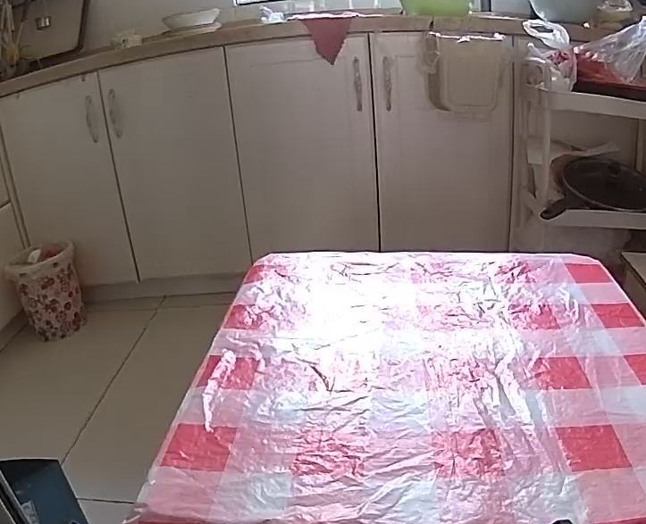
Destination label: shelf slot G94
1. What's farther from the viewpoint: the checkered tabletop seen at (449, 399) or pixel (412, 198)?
pixel (412, 198)
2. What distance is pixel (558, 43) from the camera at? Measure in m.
~1.17 m
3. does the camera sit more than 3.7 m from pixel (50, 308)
nope
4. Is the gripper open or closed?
Can't tell from this view
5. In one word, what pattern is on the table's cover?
Checked
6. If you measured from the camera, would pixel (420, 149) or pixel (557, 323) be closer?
pixel (557, 323)
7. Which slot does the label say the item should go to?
The item should go to slot G94.
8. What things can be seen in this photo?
There is a covered table, white cabinets with a counter above them, a waste bin, and a shelf rack holding a dark pan.
